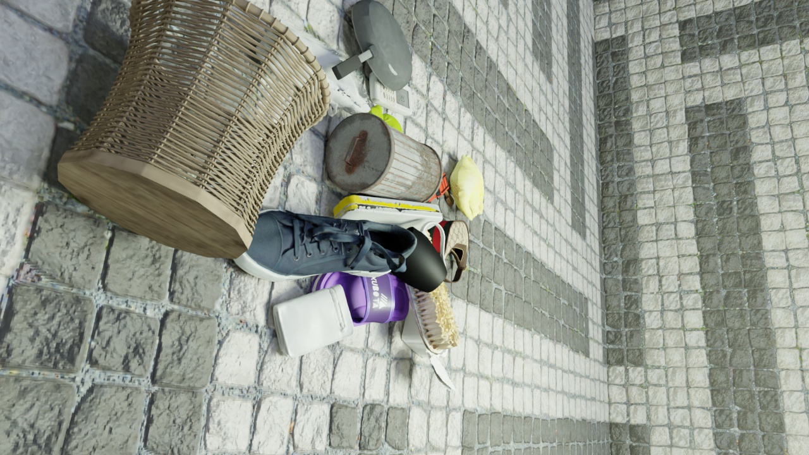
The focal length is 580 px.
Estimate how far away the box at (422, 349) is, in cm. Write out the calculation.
Edge pixels: (409, 302), (453, 391)
Actual size across the line of sight ≈ 19.4 cm
Size in the image = sqrt((453 - 409)^2 + (391 - 302)^2) = 99 px
Distance = focal length * actual size / size in the image = 580 * 19.4 / 99 = 113.7 cm
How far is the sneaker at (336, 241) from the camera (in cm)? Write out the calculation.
Edge pixels: (251, 242), (405, 261)
Actual size across the line of sight ≈ 22.1 cm
Size in the image = sqrt((405 - 251)^2 + (261 - 242)^2) = 155 px
Distance = focal length * actual size / size in the image = 580 * 22.1 / 155 = 82.7 cm
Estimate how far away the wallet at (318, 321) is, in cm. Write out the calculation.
Edge pixels: (276, 334), (349, 310)
Actual size across the line of sight ≈ 11.4 cm
Size in the image = sqrt((349 - 276)^2 + (334 - 310)^2) = 77 px
Distance = focal length * actual size / size in the image = 580 * 11.4 / 77 = 85.9 cm
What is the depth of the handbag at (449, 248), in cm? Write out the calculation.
Edge pixels: (440, 222), (459, 279)
Actual size across the line of sight ≈ 13.4 cm
Size in the image = sqrt((459 - 440)^2 + (279 - 222)^2) = 60 px
Distance = focal length * actual size / size in the image = 580 * 13.4 / 60 = 129.5 cm
